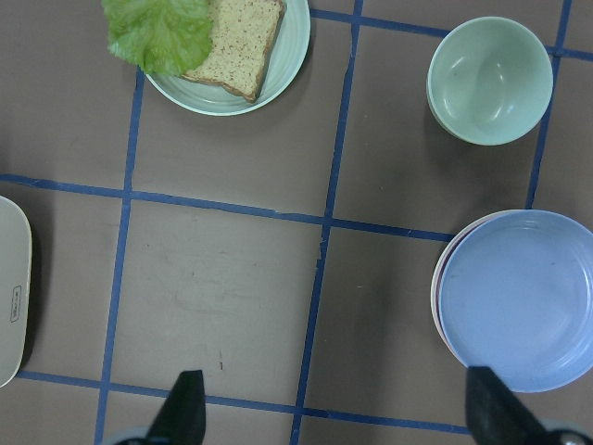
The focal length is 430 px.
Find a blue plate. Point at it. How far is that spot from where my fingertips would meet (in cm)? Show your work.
Where the fingertips would meet: pixel (332, 377), depth ≈ 16.0 cm
Blue plate: pixel (515, 298), depth ≈ 52.7 cm
Ahead = object depth - fingertip depth = 52.7 - 16.0 = 36.7 cm
Right of the fingertips ≈ 25.3 cm
Down from the fingertips ≈ 3.7 cm
Distance = √(ahead² + right² + down²) = √(36.7² + 25.3² + 3.7²) = 44.7 cm
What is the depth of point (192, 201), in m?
0.518
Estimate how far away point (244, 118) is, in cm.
51.2
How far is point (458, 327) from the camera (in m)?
0.522
